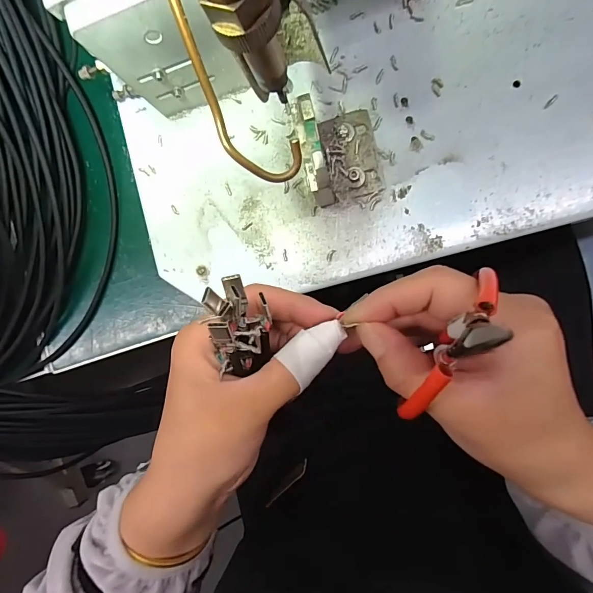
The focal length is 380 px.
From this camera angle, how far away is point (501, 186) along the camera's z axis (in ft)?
0.708

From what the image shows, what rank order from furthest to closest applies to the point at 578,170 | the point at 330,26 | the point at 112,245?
the point at 112,245 > the point at 330,26 > the point at 578,170

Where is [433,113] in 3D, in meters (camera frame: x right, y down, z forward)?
(0.080, -0.106, 0.222)

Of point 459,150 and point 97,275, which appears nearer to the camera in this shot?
point 459,150

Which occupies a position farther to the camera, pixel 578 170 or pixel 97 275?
pixel 97 275

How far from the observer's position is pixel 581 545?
0.190m

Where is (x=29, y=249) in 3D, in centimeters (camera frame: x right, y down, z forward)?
(-18.2, -3.2, 25.9)

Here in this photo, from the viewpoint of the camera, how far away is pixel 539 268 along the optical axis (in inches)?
18.53

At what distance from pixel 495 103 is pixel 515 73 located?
0.062 feet

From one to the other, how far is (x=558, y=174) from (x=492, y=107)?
5.2cm

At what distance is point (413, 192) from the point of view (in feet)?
0.735

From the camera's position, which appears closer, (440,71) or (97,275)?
(440,71)

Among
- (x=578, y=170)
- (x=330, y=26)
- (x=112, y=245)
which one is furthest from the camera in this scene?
(x=112, y=245)

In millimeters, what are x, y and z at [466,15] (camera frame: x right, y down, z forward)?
(97, -161, 218)

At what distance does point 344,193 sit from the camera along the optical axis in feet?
0.741

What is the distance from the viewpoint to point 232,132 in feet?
0.795

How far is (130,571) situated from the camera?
0.201 metres

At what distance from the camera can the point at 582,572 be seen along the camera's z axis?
19.0 cm

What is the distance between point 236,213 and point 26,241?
145mm

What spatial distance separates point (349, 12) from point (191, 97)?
0.108 m

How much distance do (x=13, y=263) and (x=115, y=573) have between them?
0.201 m

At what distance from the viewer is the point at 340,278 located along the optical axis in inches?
9.14

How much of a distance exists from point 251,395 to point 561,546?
18.4cm
